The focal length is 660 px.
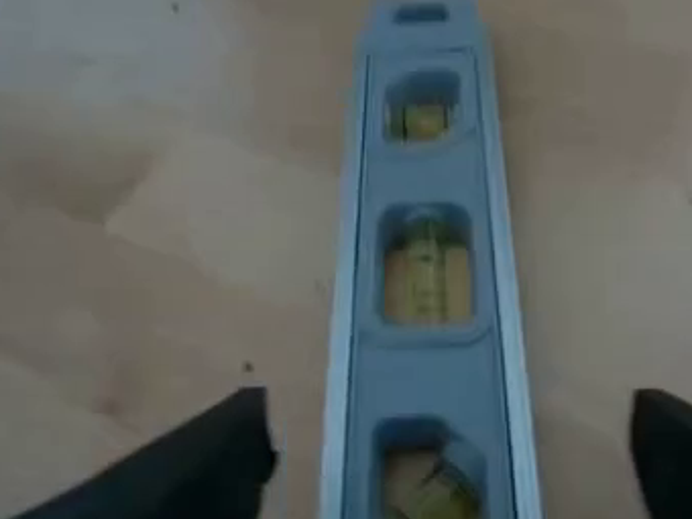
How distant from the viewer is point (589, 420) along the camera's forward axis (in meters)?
0.129

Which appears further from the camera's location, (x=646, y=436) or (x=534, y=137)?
(x=534, y=137)

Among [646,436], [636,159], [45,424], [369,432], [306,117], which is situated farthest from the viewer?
[306,117]

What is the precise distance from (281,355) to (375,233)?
34mm

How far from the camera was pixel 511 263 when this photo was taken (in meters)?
0.142

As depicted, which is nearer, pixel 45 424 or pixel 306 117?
pixel 45 424

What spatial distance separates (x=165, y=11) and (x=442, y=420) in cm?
19.0

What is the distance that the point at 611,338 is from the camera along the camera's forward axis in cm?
13.9

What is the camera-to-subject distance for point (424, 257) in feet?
0.519

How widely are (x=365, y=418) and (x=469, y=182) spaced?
0.209ft

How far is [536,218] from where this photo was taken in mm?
163

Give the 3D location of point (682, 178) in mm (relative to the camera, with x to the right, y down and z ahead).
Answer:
(86, -21, 166)

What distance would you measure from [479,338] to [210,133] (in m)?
0.109

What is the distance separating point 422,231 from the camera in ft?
0.522

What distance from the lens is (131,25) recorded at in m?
0.243

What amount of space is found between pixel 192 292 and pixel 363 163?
52 mm

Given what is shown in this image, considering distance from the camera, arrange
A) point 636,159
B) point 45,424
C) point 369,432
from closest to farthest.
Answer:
1. point 369,432
2. point 45,424
3. point 636,159

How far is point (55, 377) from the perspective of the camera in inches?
6.00

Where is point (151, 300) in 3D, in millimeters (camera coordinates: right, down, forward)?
(-46, 10, 163)

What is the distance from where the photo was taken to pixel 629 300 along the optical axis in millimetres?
145

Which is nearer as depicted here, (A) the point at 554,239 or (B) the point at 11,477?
(B) the point at 11,477

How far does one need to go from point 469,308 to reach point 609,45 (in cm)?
10.9

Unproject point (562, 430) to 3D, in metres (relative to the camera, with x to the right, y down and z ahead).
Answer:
(0.043, 0.034, 0.128)
